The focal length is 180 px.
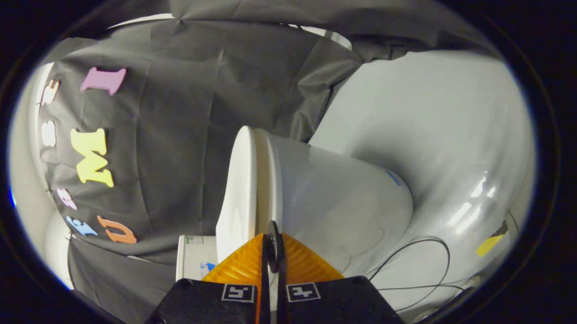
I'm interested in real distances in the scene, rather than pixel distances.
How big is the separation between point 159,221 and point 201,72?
3.651 ft

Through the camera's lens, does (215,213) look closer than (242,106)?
No

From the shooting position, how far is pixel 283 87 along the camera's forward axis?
0.879 metres

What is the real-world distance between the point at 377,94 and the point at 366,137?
0.196 m

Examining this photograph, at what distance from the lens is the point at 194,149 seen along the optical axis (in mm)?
872

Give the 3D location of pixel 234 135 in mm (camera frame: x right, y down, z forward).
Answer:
(-297, -170, 949)

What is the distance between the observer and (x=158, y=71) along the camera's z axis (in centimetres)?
59.5

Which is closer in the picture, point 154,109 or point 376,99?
point 376,99

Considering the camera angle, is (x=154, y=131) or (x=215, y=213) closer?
(x=154, y=131)

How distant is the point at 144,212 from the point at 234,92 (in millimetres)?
1034

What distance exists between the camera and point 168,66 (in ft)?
1.987

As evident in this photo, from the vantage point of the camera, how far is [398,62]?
0.441 m

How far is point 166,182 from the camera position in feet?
2.805

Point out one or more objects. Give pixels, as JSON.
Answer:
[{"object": "lid", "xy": [242, 195]}]

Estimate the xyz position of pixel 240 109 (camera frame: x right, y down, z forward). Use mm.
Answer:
(-253, -326, 887)

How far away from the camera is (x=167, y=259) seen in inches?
38.76

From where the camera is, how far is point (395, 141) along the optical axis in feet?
1.545

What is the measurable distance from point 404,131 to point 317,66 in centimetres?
61.3
